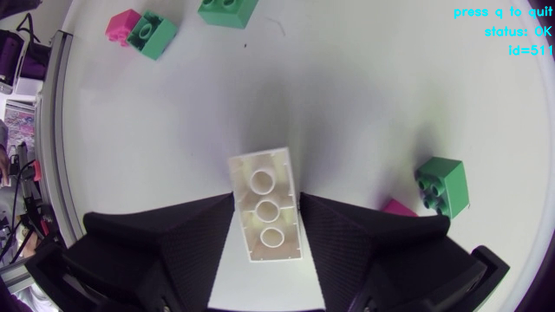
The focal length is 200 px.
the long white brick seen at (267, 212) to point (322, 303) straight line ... 10 cm
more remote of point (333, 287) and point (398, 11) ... Point (398, 11)
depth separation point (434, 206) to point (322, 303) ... 3 cm
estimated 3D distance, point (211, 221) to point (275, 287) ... 8 cm
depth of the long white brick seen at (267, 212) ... 13 cm
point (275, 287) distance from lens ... 12 cm
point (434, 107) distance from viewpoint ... 10 cm
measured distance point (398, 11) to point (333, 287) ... 19 cm
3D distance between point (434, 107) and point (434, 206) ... 7 cm
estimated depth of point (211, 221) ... 9 cm
